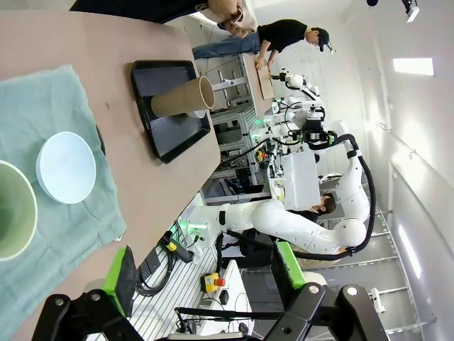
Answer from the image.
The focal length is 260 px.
Suppose the image is rotated so its left edge becomes the top edge. Would the brown-tan cup at 194,95 be below or above the pale green tapered cup at 18,199? Below
With pixel x increasing to the right, is the image centre's x minus the pale green tapered cup at 18,199's x-coordinate positive or negative? Positive
Suppose a laser rangefinder on the camera measures both. Which reflection returns sooner, the brown-tan cup at 194,95 or the pale green tapered cup at 18,199? The pale green tapered cup
If the brown-tan cup at 194,95 were picked up and set down right beside the pale green tapered cup at 18,199, would it have moved mostly away from the camera or toward the camera? Toward the camera
